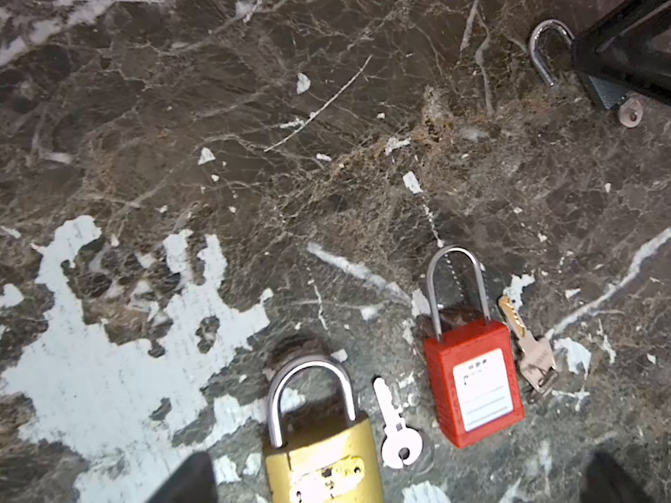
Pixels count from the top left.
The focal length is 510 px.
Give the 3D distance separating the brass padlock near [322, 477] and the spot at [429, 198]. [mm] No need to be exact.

126

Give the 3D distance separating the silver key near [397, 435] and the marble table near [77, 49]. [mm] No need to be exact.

212

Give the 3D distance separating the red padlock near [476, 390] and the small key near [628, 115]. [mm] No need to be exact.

174

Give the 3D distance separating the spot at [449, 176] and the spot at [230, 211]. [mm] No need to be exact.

107

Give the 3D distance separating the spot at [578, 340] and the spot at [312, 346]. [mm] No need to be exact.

151

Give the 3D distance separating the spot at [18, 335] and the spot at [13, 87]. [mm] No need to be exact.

89

